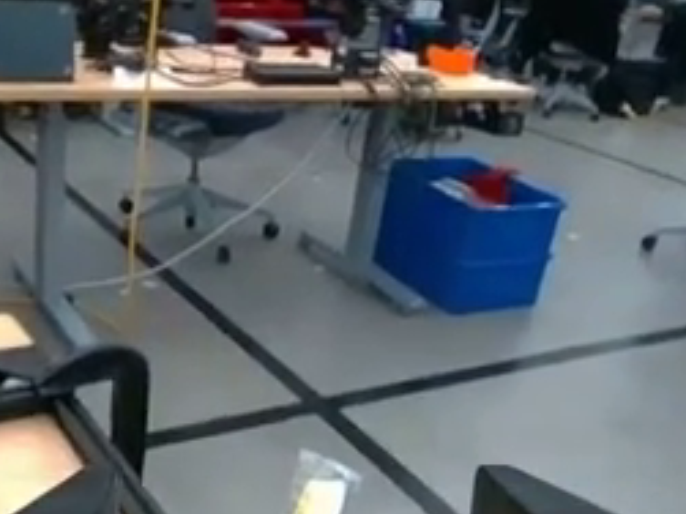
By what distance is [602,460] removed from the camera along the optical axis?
2404mm

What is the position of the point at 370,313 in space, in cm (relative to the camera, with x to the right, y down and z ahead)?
(8.3, 19.6, 306.2)

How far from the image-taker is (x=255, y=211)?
11.982 ft

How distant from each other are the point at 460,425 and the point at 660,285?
1583 mm

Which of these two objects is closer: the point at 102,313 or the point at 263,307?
the point at 102,313

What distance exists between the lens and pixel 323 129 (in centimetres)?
421.6

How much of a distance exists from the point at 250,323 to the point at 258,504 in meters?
0.958

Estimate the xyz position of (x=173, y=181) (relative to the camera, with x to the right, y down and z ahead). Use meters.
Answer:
(-0.734, -0.320, 3.774)

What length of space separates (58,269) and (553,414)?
5.082 ft

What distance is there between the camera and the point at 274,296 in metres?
3.089

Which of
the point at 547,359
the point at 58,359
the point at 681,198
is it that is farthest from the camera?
the point at 681,198

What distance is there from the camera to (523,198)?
3276 millimetres

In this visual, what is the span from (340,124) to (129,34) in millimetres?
1762

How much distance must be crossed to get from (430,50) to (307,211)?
3.091ft

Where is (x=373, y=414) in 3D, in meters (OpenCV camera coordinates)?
(0.076, 0.433, 2.432)

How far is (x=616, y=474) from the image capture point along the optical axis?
7.735 ft

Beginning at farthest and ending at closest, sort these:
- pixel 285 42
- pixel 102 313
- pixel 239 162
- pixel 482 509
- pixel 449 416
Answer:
pixel 239 162 → pixel 285 42 → pixel 102 313 → pixel 449 416 → pixel 482 509

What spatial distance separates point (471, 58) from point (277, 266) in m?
0.983

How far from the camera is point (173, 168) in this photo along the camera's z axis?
12.685ft

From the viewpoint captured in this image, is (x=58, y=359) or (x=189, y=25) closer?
(x=58, y=359)

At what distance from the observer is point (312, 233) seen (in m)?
3.565

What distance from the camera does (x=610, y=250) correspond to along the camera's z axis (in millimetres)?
4054

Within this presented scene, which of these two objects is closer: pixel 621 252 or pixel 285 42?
pixel 285 42
